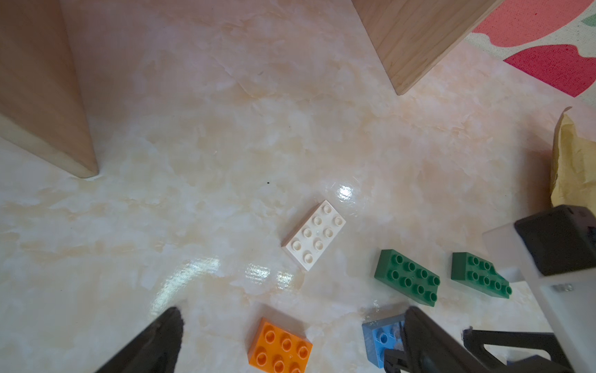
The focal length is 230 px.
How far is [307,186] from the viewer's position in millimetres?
266

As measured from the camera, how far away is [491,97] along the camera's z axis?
398 millimetres

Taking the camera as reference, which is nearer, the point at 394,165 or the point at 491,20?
the point at 394,165

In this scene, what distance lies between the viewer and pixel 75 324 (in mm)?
183

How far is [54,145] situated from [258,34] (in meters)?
0.24

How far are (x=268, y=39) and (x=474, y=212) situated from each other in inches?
13.94

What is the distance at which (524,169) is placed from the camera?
37.3cm

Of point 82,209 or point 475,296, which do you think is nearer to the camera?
point 82,209

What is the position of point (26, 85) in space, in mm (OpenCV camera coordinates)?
(-178, -62, 149)

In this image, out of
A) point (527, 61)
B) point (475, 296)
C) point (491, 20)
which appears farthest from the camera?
point (527, 61)

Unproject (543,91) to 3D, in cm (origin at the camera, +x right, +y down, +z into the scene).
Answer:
(46.2, -16.8, 44.4)

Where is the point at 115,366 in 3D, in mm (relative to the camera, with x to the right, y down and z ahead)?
(-50, 46, 63)

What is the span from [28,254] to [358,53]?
418 mm

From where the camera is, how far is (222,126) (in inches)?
10.17

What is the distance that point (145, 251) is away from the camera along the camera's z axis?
0.683ft

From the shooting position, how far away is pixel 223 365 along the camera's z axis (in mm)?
201

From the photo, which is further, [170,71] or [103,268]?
[170,71]

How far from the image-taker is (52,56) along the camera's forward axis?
0.634 ft

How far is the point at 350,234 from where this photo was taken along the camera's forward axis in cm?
26.5

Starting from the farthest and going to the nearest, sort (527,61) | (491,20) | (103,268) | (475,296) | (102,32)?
(527,61) > (491,20) > (475,296) > (102,32) > (103,268)

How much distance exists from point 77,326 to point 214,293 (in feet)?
0.34

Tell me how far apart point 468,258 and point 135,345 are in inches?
12.81
